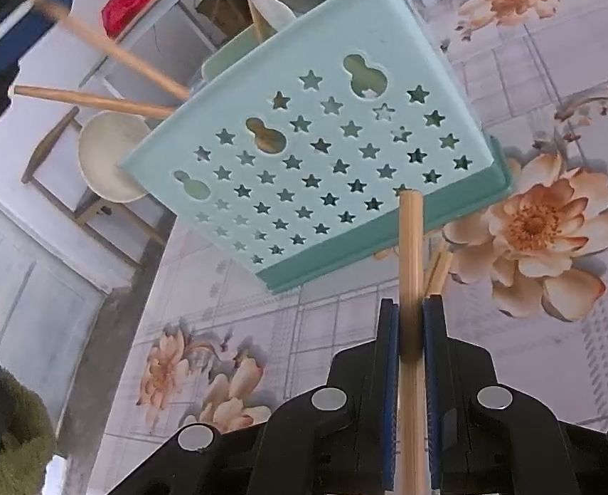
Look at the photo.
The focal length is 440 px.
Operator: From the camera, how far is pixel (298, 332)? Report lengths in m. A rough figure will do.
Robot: approx. 0.28 m
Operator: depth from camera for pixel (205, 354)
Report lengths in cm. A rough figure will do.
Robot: approx. 33 cm
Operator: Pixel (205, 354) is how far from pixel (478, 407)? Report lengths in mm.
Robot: approx. 288 mm
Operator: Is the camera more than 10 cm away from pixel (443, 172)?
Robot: yes
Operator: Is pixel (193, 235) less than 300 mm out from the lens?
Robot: no
